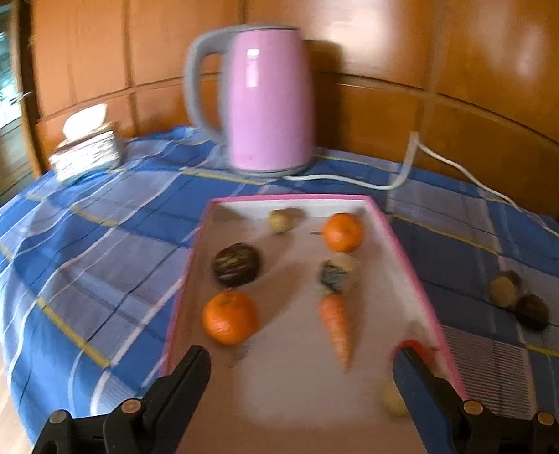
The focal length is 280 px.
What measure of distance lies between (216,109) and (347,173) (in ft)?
1.244

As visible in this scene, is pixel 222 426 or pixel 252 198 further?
pixel 252 198

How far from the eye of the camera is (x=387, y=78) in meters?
0.457

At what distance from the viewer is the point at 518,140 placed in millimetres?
386

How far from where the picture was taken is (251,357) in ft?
0.614

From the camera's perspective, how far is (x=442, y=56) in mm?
385

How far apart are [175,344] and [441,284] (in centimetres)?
25.6

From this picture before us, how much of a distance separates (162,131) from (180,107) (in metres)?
0.104

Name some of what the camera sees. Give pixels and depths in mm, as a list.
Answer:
- tapered carrot (339,326): 192 mm
- smooth pink kettle (269,100): 375 mm
- dark glossy striped ball-shaped fruit (237,265): 238 mm
- shallow rectangular tray (409,275): 217 mm

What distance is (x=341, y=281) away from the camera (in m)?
0.215

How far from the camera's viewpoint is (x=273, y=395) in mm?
162

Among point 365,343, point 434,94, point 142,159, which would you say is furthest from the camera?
point 142,159

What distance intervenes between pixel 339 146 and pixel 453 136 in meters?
0.238

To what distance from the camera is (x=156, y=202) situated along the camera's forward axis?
0.399 m

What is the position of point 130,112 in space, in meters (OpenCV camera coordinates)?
(-0.459, -0.369, 0.726)

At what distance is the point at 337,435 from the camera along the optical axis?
0.136 m

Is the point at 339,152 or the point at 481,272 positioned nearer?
the point at 481,272

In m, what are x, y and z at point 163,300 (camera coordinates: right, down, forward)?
(-0.108, 0.064, 0.236)
